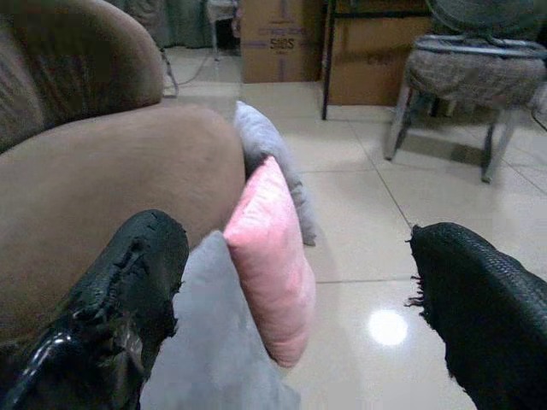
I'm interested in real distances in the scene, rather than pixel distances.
What distance separates the spot at pixel (468, 88) from the spot at pixel (532, 341)? No need to be exact.
~1291 millimeters.
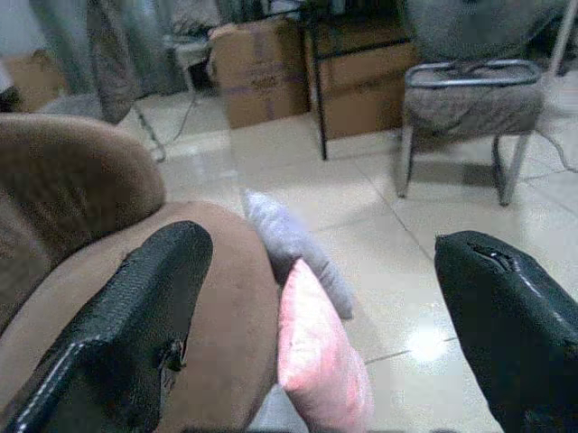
What distance separates the spot at pixel (422, 389) from the spot at pixel (72, 259)? No need to be exact.
~872 millimeters.
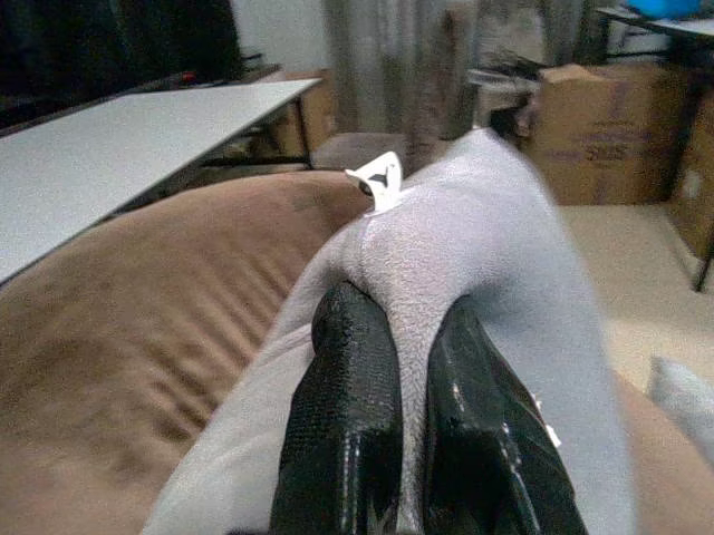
What distance separates the spot at pixel (158, 370) from the spot at pixel (166, 385)? No need to be exact.
~17 millimeters.
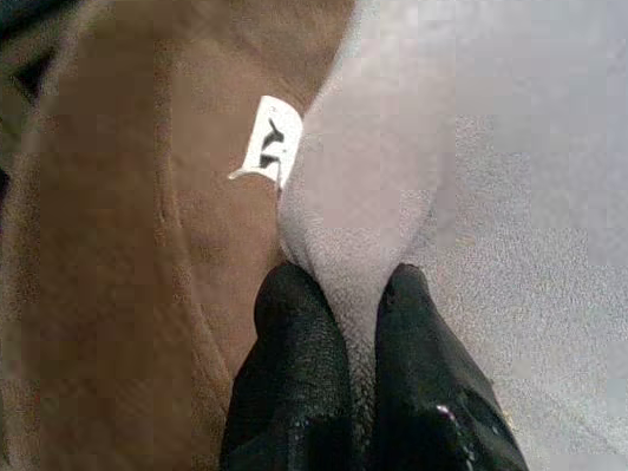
What distance separates the spot at pixel (387, 294) from the spot at pixel (617, 290)? No need to be exact.
~67 millimeters.
